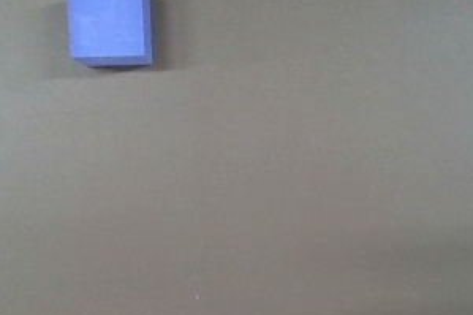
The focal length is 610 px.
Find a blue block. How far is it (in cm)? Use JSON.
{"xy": [108, 8], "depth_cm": 48.1}
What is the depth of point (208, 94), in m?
0.55
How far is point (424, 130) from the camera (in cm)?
55.2
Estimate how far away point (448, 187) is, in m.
0.56
